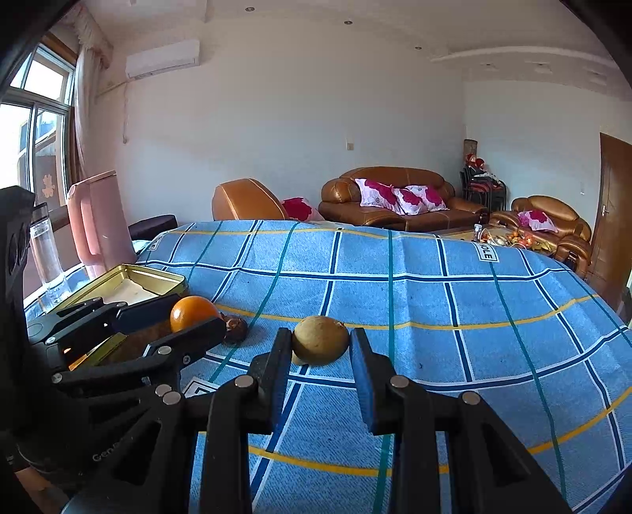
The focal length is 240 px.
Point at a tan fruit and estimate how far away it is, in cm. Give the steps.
Position in the image: (321, 340)
Endpoints: (320, 365), (321, 315)
Size in pixels = √((321 - 320)² + (365 - 315)²) = 50 px
Actual size ≈ 2.5 cm
Distance from the camera = focal length × actual size / size in pixels = 240 × 2.5 / 50 = 12.0 cm
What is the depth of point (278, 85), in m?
2.013
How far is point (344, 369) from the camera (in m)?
0.205
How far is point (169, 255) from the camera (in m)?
0.407
